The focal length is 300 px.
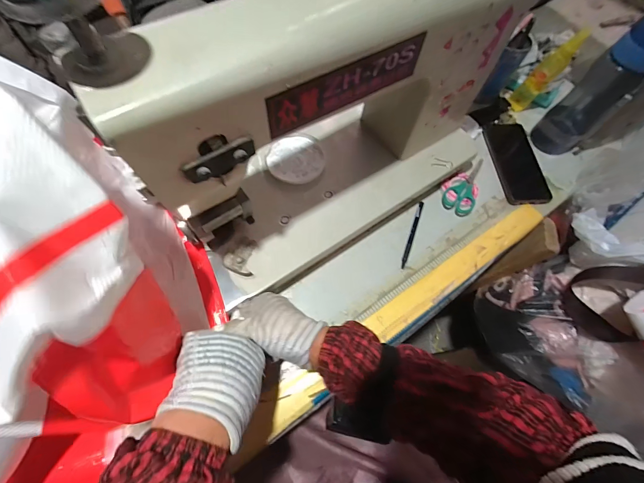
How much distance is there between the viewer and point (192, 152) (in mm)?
229

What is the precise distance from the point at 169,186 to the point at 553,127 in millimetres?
644

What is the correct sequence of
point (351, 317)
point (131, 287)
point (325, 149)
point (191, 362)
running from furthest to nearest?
point (325, 149), point (351, 317), point (191, 362), point (131, 287)

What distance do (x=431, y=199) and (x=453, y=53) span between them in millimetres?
230

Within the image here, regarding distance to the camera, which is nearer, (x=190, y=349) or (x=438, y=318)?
(x=190, y=349)

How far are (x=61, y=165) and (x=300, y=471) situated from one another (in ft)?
1.680

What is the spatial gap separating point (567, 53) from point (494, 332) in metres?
0.499

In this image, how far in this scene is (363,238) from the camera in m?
0.474

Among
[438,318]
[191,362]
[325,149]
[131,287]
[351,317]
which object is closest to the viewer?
[131,287]

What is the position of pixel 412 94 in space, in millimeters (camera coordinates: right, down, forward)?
(112, -183, 373)

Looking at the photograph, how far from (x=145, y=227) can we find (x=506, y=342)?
641 mm

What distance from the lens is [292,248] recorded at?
16.03 inches

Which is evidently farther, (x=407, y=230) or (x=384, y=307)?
(x=407, y=230)

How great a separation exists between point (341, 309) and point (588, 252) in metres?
0.420

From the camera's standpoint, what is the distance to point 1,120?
6.74 inches

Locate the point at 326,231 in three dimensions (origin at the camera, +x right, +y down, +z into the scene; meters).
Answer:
(0.006, -0.014, 0.421)

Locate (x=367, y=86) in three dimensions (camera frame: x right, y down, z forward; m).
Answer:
(0.042, -0.144, 0.279)

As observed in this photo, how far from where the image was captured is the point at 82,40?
0.582 ft

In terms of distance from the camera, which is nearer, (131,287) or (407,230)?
(131,287)

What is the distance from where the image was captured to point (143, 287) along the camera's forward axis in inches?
9.10

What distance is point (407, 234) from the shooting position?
47.9 cm

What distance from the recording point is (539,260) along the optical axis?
1.769 ft

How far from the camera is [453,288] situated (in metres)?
0.452
